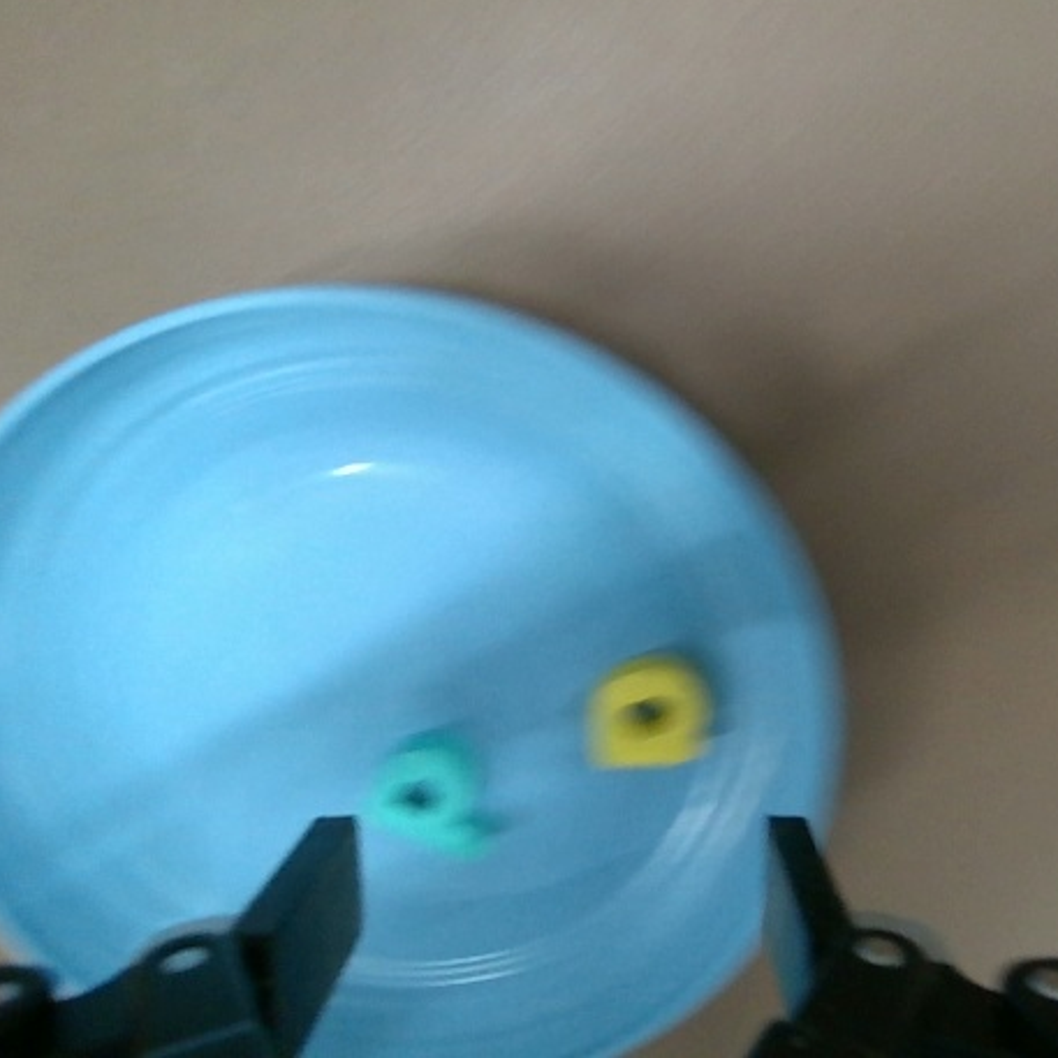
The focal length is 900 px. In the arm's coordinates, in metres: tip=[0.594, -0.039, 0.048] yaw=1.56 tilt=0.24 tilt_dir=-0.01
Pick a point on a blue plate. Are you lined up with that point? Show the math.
Blue plate: pixel (290, 542)
Going straight down, the gripper lands at: (573, 711)
Offset right in the picture ≈ -0.061 m
Offset up in the picture ≈ 0.043 m
Picture right, in the arm's axes = (cos(yaw), sin(yaw)) = (cos(1.56), sin(1.56)) = (0.011, 1.000)
Picture up, in the arm's axes = (-sin(yaw), cos(yaw)) = (-1.000, 0.011)
Move = offset right · picture right + offset up · picture up = -0.061 · (0.011, 1.000) + 0.043 · (-1.000, 0.011) = (-0.044, -0.061) m
Target = tip + move = (0.594, -0.039) + (-0.044, -0.061) = (0.550, -0.100) m
Length of the move = √((-0.044)² + (-0.061)²) = 0.075 m
Lined up (within 0.02 m)? 0.075 ≥ 0.02, so no
